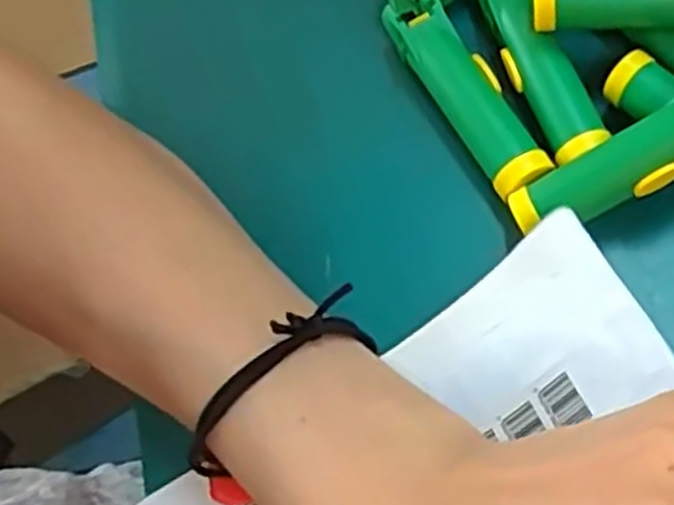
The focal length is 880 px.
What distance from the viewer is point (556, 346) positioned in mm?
232

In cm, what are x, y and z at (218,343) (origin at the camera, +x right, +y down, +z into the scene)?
(-2.8, 2.3, 23.2)

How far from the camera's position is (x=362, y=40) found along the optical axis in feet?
1.309

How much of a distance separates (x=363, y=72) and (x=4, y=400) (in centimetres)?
36.7

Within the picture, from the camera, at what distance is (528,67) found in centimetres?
28.3

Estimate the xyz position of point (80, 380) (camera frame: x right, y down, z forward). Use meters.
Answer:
(-0.167, 0.086, 0.638)

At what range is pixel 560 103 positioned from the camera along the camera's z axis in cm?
28.4

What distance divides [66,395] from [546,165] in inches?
18.11

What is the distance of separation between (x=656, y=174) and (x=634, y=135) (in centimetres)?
1.4

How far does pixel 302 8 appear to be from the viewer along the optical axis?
383mm

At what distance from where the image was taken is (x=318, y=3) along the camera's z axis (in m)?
0.382

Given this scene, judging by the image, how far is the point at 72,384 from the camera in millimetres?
637

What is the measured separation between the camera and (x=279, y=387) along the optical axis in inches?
8.35

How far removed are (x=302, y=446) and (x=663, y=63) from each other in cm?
17.0

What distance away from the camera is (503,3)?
0.954 feet

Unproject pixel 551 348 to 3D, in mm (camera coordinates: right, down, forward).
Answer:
(58, 26, 233)
